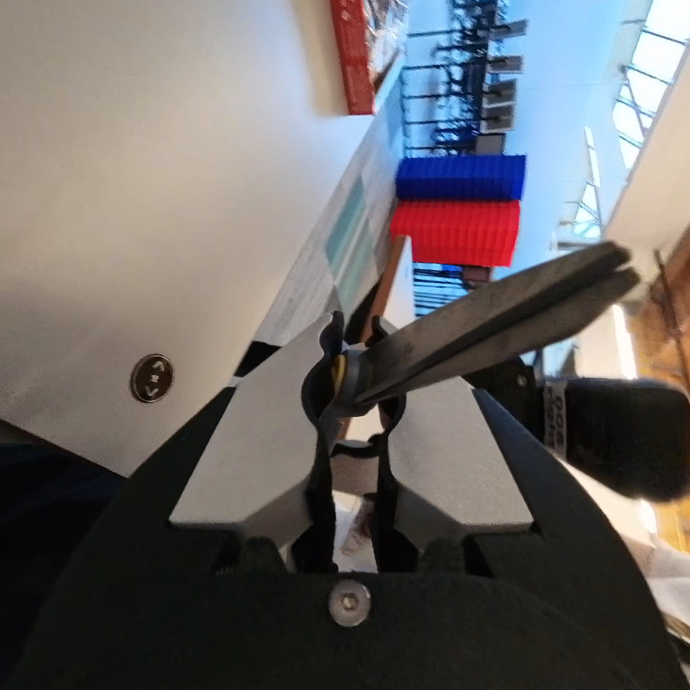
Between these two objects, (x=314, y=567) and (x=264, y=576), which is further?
(x=314, y=567)

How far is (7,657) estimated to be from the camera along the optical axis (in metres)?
0.166

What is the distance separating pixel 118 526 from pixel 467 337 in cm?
7.1

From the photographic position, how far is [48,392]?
0.201m

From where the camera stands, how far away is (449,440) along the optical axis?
0.078 meters

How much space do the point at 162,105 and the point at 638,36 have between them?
5.861 meters

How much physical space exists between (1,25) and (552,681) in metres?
0.279

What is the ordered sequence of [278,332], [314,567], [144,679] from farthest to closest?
[278,332] → [314,567] → [144,679]

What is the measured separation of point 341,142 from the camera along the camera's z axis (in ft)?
1.732

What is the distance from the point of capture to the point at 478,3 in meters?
3.345

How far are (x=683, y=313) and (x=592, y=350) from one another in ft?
3.435

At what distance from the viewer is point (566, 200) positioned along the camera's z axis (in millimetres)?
4769

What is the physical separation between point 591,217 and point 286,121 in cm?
576.0

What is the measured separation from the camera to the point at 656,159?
3628mm

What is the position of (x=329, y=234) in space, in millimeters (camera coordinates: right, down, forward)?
(-93, -732, 2426)

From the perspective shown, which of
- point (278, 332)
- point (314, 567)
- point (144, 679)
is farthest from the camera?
point (278, 332)

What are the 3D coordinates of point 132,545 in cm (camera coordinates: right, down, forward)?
(-3.6, 3.4, 6.2)

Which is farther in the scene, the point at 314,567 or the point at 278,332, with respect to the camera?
the point at 278,332

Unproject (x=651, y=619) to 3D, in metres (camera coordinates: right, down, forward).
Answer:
(0.044, 0.039, 0.049)

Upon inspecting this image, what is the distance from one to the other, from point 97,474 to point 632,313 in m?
6.131

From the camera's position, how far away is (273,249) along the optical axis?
393 millimetres

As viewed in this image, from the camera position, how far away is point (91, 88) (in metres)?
0.204
